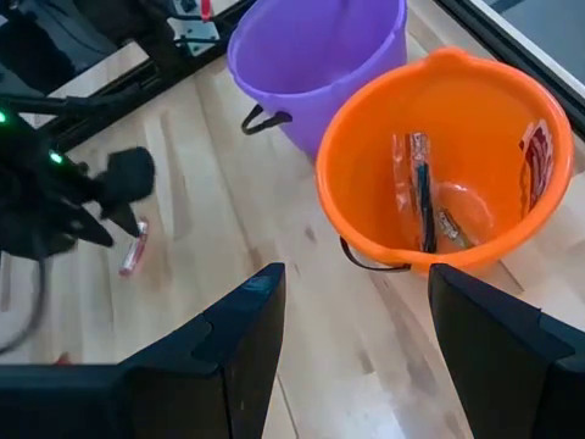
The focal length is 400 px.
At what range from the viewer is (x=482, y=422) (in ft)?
0.252

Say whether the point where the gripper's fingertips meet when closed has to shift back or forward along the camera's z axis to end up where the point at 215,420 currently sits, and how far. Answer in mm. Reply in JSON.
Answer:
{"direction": "back", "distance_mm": 51}

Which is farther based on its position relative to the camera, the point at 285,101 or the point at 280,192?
the point at 280,192

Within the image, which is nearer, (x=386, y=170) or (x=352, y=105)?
(x=352, y=105)

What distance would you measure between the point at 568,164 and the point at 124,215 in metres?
0.423

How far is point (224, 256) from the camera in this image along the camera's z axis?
0.462 metres

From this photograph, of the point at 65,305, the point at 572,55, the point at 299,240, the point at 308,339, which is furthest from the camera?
the point at 572,55

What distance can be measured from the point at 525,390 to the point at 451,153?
12.33 inches

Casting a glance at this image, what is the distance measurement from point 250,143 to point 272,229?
0.450 ft

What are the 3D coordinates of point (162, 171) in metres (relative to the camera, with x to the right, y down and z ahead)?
(-0.179, -0.067, 0.571)

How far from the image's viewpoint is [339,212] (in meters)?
0.269

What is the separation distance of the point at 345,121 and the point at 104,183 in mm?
263

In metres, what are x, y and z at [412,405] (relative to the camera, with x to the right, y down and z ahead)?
(0.099, 0.153, 0.318)

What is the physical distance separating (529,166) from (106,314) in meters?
0.479

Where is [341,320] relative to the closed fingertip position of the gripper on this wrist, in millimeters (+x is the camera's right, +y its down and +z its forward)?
(26, 77, 266)

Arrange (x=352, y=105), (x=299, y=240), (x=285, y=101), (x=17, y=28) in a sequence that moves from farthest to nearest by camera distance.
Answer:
(x=17, y=28) → (x=299, y=240) → (x=285, y=101) → (x=352, y=105)

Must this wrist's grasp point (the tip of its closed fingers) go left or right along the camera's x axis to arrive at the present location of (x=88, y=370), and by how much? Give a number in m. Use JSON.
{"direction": "left", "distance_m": 0.039}

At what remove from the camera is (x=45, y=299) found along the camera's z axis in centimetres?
55.1

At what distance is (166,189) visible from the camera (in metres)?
0.551

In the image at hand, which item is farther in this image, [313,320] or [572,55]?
[572,55]

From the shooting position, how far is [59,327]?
51.9 cm

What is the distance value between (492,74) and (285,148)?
0.272 meters

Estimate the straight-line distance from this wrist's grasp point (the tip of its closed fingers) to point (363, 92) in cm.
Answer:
23.2

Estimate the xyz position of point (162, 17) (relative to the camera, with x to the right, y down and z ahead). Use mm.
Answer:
(-180, -281, 566)

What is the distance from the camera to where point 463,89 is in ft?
0.963

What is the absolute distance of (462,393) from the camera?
0.280ft

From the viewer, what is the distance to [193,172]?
544mm
